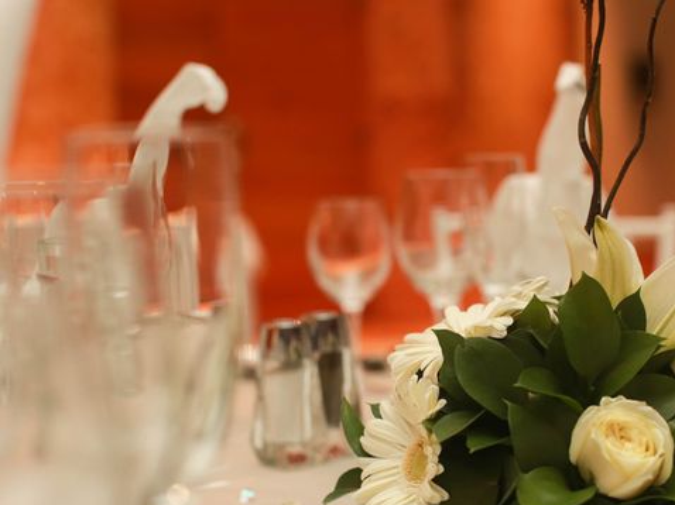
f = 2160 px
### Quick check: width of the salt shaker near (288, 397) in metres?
0.04

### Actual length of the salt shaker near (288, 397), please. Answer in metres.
0.10

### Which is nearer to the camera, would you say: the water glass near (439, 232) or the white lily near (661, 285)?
white lily

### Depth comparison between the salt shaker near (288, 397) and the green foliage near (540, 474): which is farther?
salt shaker

